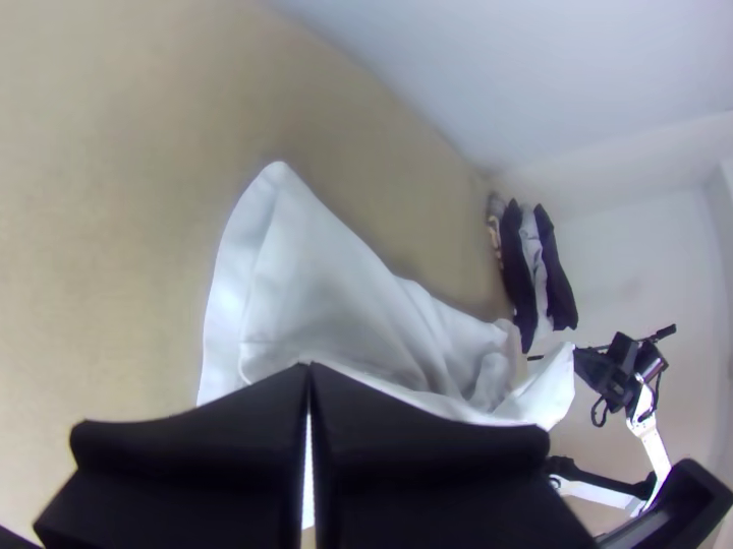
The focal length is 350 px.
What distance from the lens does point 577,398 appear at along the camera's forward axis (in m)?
1.271

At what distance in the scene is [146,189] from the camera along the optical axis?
14.8cm

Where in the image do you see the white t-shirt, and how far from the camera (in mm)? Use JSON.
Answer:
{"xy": [332, 285], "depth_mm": 225}

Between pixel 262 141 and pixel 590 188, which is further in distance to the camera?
pixel 590 188

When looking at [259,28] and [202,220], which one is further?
[259,28]

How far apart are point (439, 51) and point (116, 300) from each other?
2.172 feet

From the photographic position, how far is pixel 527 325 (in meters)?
0.737

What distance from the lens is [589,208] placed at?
1.590 metres

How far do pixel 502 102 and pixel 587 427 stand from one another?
1363 mm

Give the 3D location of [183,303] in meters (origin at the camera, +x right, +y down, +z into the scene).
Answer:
(-0.089, 0.014, 0.156)

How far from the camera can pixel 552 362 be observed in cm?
39.6

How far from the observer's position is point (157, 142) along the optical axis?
157 millimetres

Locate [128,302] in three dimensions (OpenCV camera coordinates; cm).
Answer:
(-10.6, 1.3, 13.2)

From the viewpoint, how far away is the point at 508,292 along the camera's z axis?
2.425ft

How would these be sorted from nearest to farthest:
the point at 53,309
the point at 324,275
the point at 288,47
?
the point at 53,309
the point at 324,275
the point at 288,47

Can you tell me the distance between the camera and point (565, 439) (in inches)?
51.05

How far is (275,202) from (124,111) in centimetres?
10.6

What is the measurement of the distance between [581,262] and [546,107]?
1326 mm
